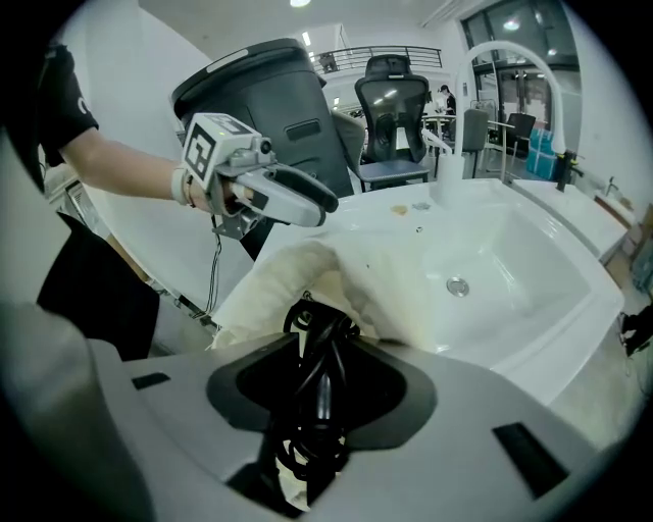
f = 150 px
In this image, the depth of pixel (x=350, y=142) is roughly 58.4 cm.
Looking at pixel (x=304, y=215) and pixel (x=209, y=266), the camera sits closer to pixel (x=304, y=215).
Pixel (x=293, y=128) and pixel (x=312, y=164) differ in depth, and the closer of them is pixel (x=293, y=128).
